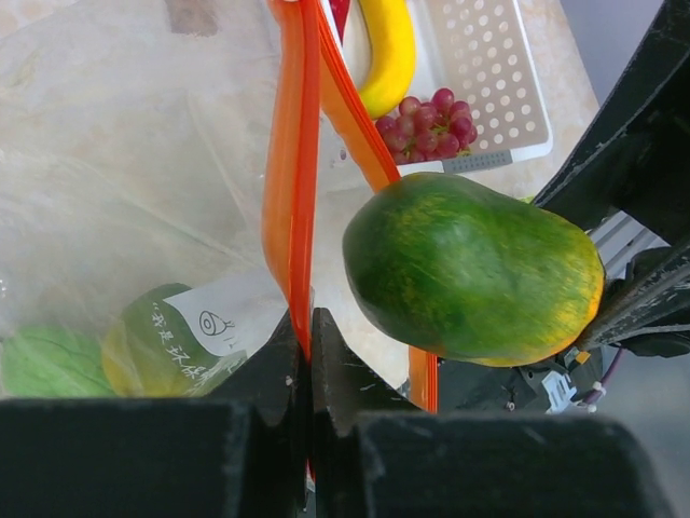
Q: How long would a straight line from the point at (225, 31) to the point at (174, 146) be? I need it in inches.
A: About 4 inches apart.
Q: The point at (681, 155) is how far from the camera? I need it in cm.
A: Roughly 20 centimetres from the viewpoint.
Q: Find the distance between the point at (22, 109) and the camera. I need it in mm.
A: About 255 millimetres from the camera.
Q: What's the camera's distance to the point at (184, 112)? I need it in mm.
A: Roughly 312 millimetres.
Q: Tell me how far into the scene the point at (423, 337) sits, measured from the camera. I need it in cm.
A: Roughly 13 centimetres from the viewpoint.
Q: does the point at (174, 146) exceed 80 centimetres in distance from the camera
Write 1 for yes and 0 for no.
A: 0
